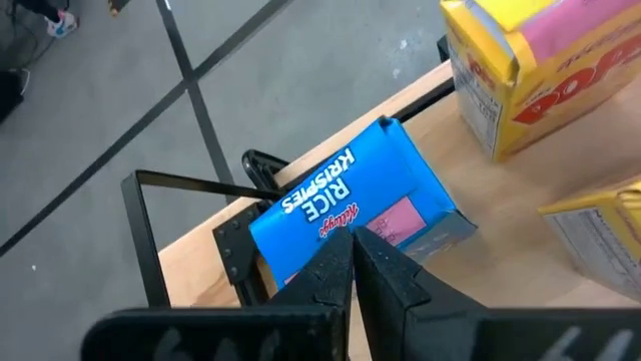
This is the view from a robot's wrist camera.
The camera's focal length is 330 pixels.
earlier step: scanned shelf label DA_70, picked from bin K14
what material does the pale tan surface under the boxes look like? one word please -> wood
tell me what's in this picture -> a dark gripper is over a light wooden surface with a blue rice krispies box, a couple of yellow boxes and a black metal bracket, with a grey floor below.
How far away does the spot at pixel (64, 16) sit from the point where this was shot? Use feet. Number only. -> 7
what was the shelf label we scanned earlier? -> it was DA_70
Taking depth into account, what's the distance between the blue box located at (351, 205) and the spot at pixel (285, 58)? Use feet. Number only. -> 4
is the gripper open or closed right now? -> the gripper looks closed, with its fingers together.
